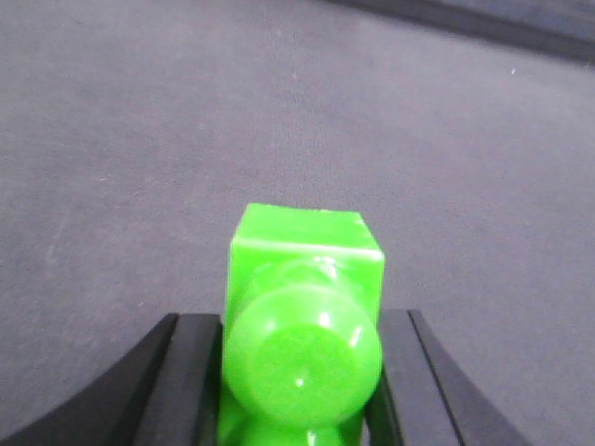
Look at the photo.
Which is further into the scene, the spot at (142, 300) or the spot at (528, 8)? The spot at (528, 8).
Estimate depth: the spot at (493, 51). Approximately 87.5 centimeters.
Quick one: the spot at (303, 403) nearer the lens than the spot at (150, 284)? Yes.
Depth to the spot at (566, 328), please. Approximately 44.8 centimeters.
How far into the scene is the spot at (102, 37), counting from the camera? Approximately 58.8 centimeters.
